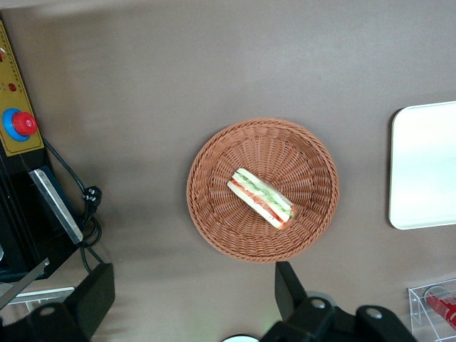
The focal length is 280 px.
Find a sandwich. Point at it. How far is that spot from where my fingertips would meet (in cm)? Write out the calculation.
Where the fingertips would meet: at (209, 263), depth ~ 16.3 cm
Sandwich: at (258, 194), depth ~ 50.3 cm
Forward = object depth - fingertip depth = 50.3 - 16.3 = 34.0 cm
Right of the fingertips ~ 6.5 cm
Down from the fingertips ~ -1.7 cm
Straight-line distance = sqrt(forward**2 + right**2 + down**2) = sqrt(34.0**2 + 6.5**2 + (-1.7)**2) = 34.7 cm
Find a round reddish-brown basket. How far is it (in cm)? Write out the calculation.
Pixel: (276, 149)
Edge pixels: (209, 243), (315, 137)
Size in the image = sqrt((315 - 209)**2 + (243 - 137)**2) = 150 px
Physical size ~ 29.0 cm
Distance = focal length * physical size / size in the image = 280 * 29.0 / 150 = 54.1 cm
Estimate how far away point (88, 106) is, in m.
0.54
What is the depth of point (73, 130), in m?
0.55
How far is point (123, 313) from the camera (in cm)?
67.0
